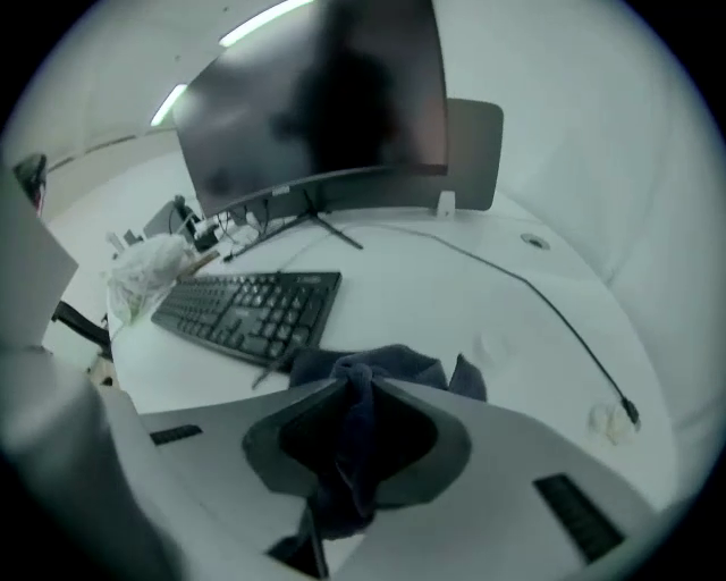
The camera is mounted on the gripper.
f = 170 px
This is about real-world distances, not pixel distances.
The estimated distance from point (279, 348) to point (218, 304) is 14.7 centimetres.
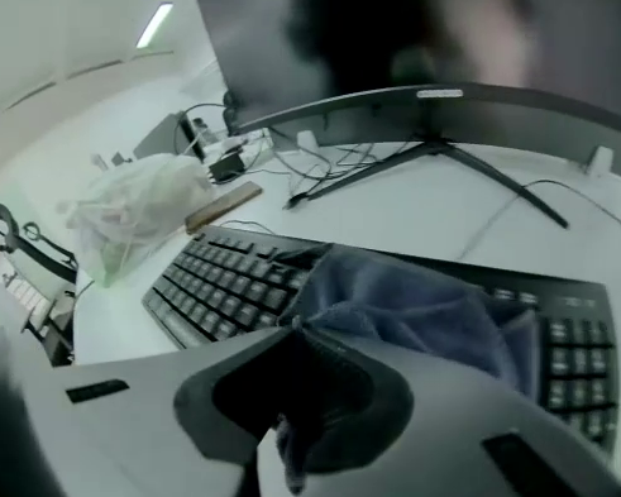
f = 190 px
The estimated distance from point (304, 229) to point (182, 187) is 26.6 centimetres.
